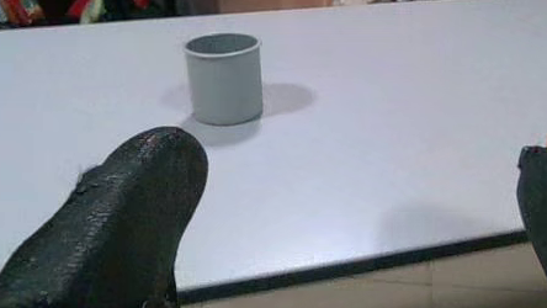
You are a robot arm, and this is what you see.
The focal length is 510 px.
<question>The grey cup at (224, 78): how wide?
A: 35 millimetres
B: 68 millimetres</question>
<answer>B</answer>
